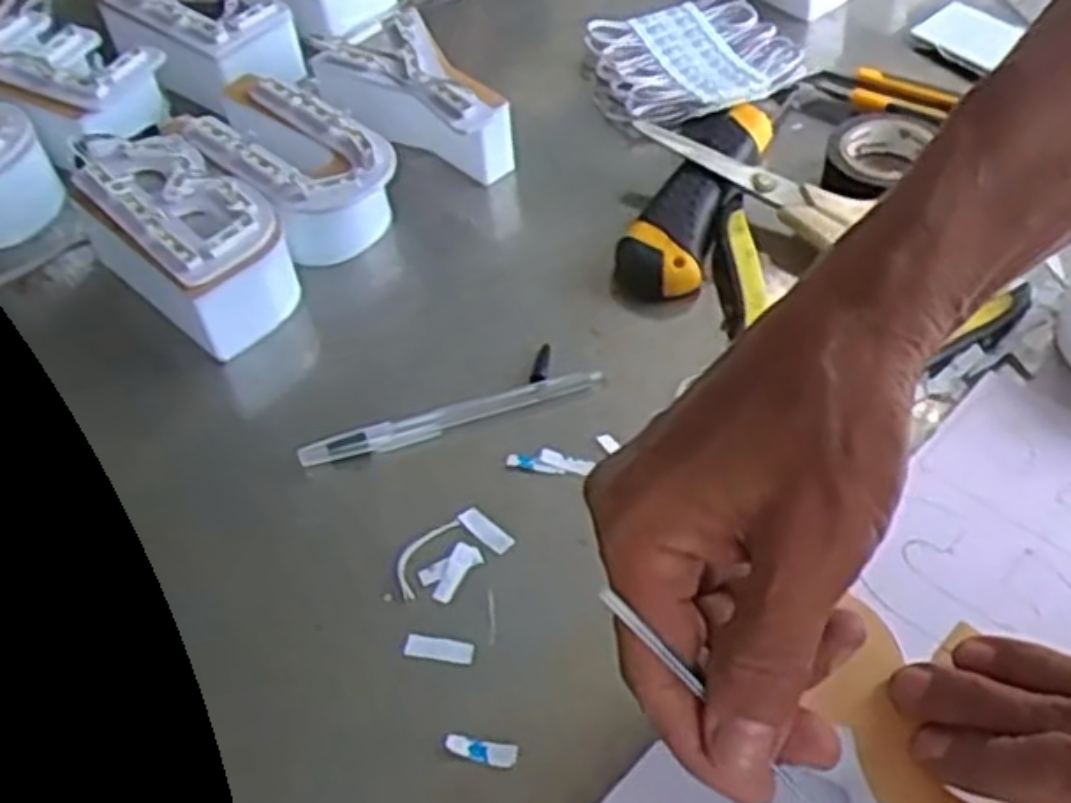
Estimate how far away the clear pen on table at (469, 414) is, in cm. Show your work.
Endpoints: (299, 459), (603, 379)
Physical size ≈ 13.5 cm
Apparent size = √((603 − 299)² + (459 − 379)²) = 314 px
Focal length ≈ 1090 px
Distance = focal length × physical size / apparent size = 1090 × 13.5 / 314 = 46.9 cm
